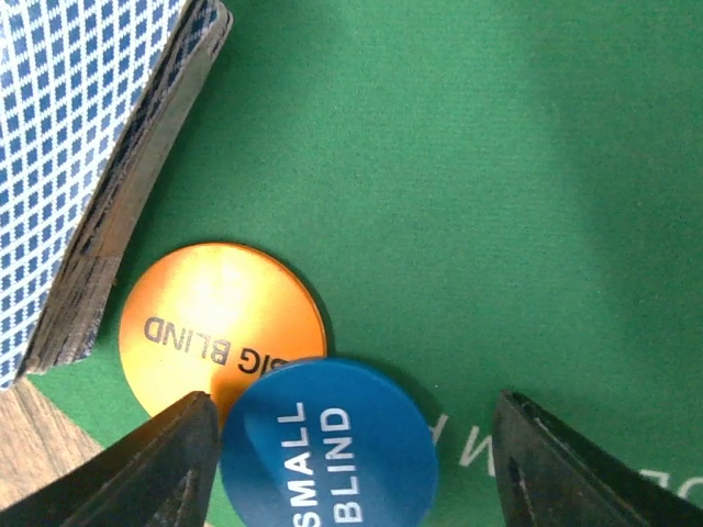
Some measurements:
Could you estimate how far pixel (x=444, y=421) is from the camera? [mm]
98 millimeters or so.

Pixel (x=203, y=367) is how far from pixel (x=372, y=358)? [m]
Approximately 0.04 meters.

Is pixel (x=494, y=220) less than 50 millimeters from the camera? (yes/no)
No

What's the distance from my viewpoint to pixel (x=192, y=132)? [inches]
Roughly 4 inches from the viewpoint.

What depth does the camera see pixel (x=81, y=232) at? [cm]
Somewhere near 8 centimeters.

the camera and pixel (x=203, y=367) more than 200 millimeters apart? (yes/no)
No

